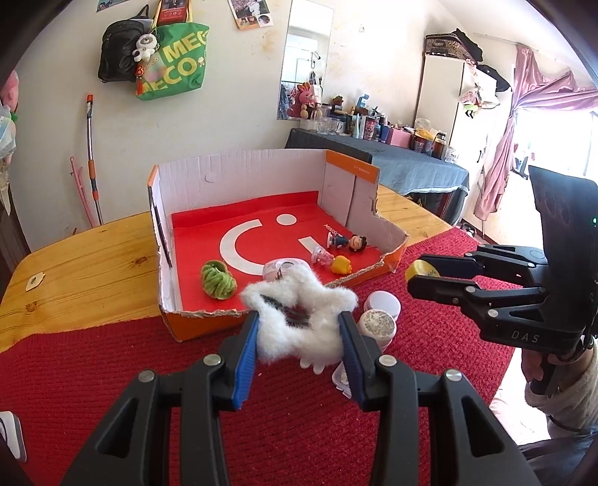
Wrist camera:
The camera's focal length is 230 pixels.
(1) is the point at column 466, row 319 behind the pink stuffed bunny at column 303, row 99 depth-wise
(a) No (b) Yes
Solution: a
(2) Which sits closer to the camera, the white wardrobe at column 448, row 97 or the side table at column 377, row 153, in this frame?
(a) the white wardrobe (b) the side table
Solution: b
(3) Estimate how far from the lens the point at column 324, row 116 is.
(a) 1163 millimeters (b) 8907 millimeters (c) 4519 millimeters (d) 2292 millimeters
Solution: a
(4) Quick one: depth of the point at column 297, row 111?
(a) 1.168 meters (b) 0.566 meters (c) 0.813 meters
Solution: a
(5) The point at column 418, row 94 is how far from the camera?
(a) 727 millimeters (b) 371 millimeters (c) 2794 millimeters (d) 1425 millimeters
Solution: d
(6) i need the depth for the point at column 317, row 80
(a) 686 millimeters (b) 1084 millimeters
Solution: b
